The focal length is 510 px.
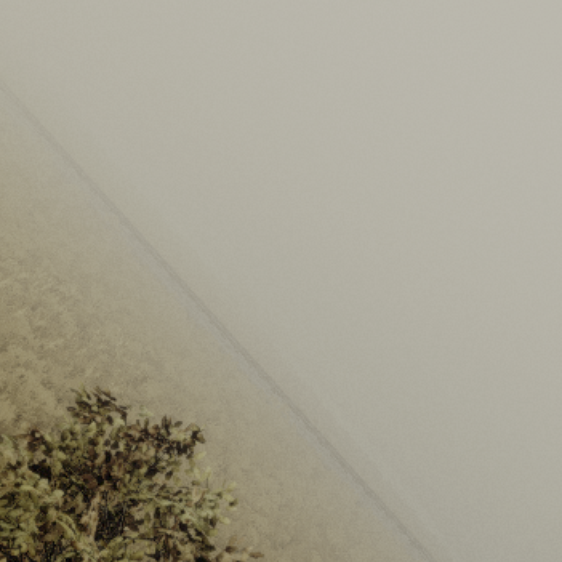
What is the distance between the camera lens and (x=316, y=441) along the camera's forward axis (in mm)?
30025

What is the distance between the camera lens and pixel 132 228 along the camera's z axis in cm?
3145

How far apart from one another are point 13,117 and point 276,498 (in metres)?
23.6

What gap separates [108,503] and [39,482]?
96 centimetres

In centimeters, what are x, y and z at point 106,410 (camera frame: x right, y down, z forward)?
(-188, 142, 572)

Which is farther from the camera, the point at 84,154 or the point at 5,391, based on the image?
the point at 84,154

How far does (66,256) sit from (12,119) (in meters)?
14.5

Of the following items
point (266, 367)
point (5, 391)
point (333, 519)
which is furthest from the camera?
point (266, 367)

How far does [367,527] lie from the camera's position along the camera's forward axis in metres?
24.9

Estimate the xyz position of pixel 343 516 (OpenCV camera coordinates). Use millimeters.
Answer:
(2834, 10509, 22502)

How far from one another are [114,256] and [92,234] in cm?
132

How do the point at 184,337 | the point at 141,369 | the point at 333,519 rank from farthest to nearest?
the point at 184,337, the point at 333,519, the point at 141,369

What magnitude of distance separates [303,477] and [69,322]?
12749mm

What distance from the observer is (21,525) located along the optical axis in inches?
187

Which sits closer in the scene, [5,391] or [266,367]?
[5,391]

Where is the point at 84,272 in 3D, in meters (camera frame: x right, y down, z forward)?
(-6.82, -0.26, 18.57)

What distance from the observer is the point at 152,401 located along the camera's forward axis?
1448 cm

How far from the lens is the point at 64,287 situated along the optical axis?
15.3 metres

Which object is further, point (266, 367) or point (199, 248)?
point (199, 248)

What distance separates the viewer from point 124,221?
2998 centimetres
